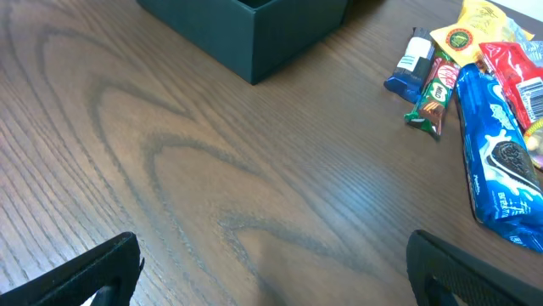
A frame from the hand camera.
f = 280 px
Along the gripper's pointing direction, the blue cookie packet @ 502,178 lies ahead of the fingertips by 0.108 m.
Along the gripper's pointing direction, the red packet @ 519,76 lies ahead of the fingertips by 0.226 m.
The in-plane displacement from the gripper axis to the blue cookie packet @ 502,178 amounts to 0.175 m to the right and 0.032 m down.
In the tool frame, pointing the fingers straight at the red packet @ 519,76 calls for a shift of 0.263 m to the right and 0.024 m up.
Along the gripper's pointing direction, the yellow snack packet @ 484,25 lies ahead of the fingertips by 0.301 m.
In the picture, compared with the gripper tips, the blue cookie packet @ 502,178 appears higher.
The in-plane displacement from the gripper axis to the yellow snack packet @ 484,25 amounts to 0.263 m to the right and 0.073 m up.
